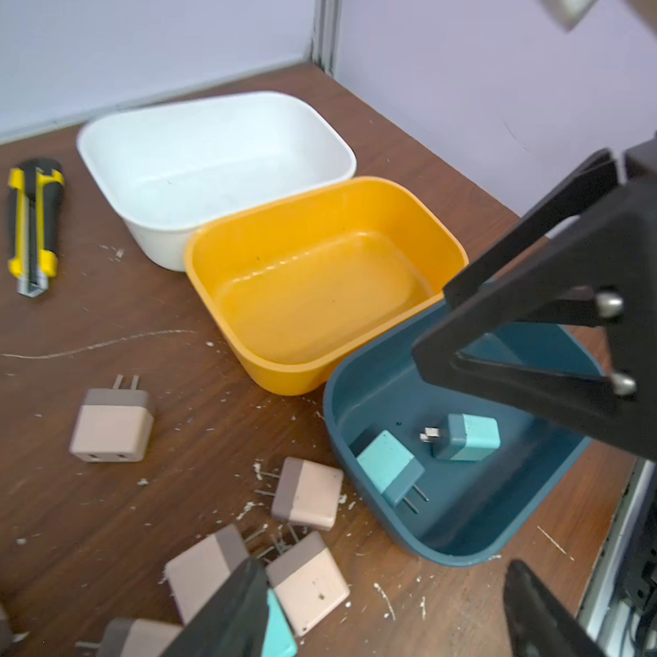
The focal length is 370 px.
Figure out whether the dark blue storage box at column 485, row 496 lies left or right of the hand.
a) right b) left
a
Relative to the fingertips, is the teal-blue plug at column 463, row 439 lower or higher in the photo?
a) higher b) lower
a
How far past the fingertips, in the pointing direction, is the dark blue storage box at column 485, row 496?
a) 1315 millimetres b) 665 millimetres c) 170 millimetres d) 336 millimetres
c
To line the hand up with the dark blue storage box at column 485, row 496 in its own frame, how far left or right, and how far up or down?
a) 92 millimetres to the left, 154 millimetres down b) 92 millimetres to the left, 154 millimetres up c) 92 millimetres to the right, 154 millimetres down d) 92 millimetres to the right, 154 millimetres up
c
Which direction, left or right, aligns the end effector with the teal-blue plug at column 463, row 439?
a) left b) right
b
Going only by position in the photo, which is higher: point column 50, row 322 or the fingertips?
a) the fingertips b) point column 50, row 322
b
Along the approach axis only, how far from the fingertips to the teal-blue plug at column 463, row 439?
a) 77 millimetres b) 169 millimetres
b
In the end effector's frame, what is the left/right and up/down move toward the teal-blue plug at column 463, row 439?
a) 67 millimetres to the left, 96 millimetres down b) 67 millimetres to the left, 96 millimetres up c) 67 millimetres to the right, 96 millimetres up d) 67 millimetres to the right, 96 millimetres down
d
